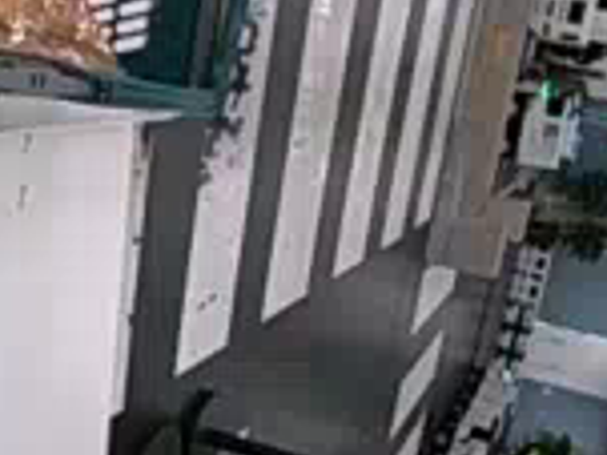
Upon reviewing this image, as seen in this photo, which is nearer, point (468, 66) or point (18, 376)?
point (18, 376)

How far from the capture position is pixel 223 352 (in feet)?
10.216

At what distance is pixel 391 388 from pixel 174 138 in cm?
467.6

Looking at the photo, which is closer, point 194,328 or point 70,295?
point 70,295

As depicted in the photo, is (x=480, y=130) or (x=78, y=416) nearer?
(x=78, y=416)

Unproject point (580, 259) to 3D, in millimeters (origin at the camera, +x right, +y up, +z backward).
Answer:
(4495, -547, -14414)

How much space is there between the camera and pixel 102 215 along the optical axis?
67.1 cm

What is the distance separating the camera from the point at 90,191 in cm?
64.9

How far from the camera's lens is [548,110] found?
354.83 inches

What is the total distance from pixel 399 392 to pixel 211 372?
4378 mm

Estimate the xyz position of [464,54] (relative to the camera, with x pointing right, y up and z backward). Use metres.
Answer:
(1.117, 1.199, -6.306)

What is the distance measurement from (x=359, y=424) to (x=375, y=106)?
239.6cm

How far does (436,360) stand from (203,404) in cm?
601.5

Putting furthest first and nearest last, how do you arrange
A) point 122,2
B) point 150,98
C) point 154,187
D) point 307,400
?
1. point 307,400
2. point 154,187
3. point 122,2
4. point 150,98

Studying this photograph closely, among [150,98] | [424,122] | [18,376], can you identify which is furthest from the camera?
[424,122]

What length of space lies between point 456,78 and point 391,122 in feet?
5.420

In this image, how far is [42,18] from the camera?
336mm

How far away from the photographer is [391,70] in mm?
4473

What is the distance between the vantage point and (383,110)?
14.694 ft

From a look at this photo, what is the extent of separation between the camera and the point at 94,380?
2.322 ft

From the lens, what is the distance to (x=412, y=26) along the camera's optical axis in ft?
15.396

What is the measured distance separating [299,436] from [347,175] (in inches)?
53.48

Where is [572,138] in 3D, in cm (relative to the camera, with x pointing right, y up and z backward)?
(280.0, 90.6, -936.5)
